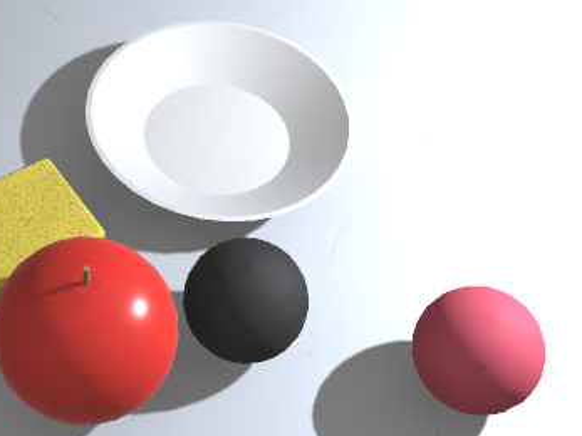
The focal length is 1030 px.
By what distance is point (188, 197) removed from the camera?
526 millimetres

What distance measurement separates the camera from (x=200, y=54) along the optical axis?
584 mm

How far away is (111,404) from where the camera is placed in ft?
1.36

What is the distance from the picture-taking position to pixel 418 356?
0.47 metres

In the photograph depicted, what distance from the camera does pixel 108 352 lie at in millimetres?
404

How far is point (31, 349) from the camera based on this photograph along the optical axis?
40.2 centimetres

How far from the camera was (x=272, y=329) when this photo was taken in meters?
0.45

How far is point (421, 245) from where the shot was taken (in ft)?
1.79

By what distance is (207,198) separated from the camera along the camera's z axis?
1.739 ft
